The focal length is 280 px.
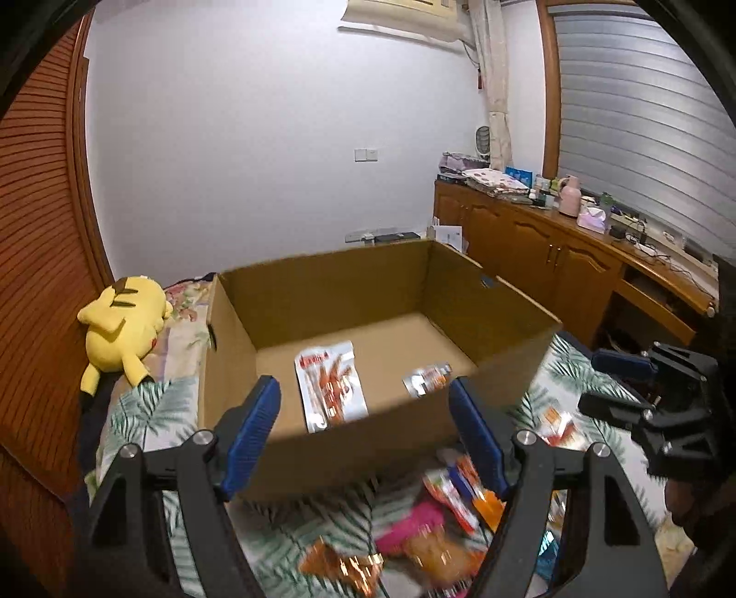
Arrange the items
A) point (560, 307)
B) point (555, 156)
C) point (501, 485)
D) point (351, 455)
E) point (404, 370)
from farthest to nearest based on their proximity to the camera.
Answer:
point (555, 156) → point (560, 307) → point (404, 370) → point (351, 455) → point (501, 485)

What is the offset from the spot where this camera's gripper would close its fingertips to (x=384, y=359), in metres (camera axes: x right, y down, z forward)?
(0.025, 0.036, 0.238)

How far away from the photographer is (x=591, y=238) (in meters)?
0.99

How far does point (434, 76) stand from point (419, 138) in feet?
1.84

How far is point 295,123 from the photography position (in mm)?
1490

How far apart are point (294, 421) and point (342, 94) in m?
1.93

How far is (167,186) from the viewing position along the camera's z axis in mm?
1350

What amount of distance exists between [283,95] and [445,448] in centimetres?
191.9

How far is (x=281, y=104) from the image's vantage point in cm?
138.2

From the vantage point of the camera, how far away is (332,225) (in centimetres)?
197.3

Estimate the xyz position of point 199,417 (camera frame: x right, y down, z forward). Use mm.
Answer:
(-102, 68, 141)

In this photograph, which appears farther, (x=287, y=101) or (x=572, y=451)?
(x=287, y=101)

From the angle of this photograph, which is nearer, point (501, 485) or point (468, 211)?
point (501, 485)

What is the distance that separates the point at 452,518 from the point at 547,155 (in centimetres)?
205.9

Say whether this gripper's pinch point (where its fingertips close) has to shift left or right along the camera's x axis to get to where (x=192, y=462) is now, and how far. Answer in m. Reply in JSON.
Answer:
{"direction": "left", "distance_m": 0.048}

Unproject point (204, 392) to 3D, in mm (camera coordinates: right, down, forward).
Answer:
(-106, 57, 158)

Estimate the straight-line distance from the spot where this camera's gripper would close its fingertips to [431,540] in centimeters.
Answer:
14.9

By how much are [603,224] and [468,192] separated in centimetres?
96.6

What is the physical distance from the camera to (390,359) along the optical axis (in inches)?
14.41

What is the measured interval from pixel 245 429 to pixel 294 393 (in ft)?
0.82

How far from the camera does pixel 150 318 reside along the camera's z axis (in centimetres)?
71.4

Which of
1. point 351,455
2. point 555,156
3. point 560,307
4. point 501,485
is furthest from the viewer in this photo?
point 555,156

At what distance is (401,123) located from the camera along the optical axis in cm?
172.7

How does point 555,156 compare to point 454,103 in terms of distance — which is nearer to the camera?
point 555,156

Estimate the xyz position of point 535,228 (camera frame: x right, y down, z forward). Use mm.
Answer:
(932, -422, 1320)

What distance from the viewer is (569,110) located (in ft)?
3.74

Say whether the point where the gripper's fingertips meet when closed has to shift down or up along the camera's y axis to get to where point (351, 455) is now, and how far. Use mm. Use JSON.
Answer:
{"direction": "down", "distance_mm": 69}
